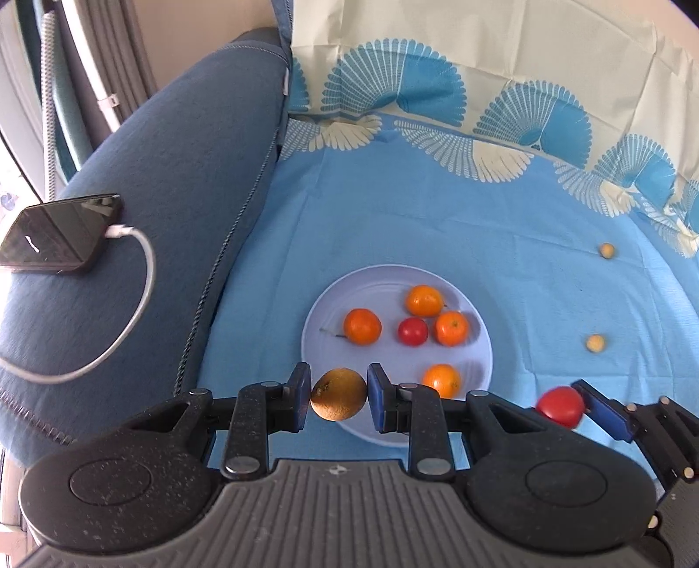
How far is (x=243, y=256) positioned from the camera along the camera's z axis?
366 millimetres

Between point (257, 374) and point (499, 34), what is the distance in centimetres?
61.8

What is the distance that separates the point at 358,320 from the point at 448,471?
253 millimetres

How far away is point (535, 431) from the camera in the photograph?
0.232 ft

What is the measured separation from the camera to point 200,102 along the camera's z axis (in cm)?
32.8

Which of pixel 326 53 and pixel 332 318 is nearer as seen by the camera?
pixel 332 318

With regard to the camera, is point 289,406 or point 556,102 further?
point 556,102

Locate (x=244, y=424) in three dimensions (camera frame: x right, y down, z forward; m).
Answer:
(-0.024, 0.034, 0.075)

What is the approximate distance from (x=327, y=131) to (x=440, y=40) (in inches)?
10.12

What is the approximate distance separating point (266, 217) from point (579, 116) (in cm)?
60.6

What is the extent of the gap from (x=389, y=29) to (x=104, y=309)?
54.2 cm

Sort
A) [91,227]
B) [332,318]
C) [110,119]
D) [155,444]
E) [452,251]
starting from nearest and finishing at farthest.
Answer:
[155,444]
[91,227]
[332,318]
[452,251]
[110,119]

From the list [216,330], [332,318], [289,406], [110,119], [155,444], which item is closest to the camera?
[155,444]

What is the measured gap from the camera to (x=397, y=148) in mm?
499

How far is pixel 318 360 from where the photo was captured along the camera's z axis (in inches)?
12.03

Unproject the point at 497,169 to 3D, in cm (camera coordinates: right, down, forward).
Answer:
(27.2, -21.4, 49.0)

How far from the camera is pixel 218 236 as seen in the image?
13.23 inches

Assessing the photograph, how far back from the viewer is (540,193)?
18.35 inches

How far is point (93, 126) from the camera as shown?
0.50 m

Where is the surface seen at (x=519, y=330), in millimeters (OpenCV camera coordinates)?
(214, 45, 345)

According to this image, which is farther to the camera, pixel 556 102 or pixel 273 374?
pixel 556 102

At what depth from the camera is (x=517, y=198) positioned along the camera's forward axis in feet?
1.50

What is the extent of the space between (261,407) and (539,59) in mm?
642
